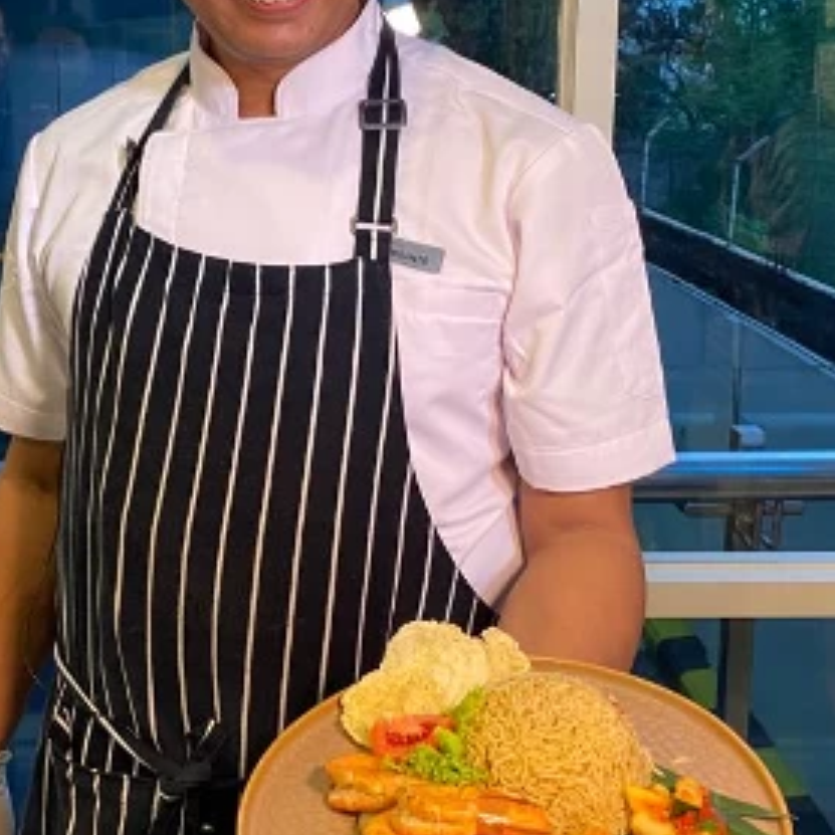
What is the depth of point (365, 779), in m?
0.616
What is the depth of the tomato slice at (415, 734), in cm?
63.7
